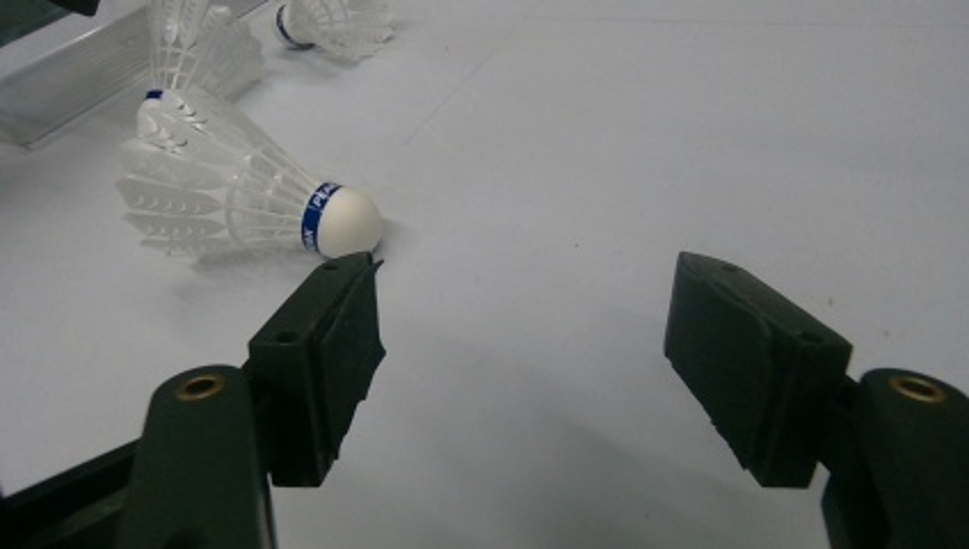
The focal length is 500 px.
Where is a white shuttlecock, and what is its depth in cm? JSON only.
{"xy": [337, 26], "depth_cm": 31.4}
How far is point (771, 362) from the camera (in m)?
0.07
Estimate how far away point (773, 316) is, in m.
0.08
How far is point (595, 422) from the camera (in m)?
0.13
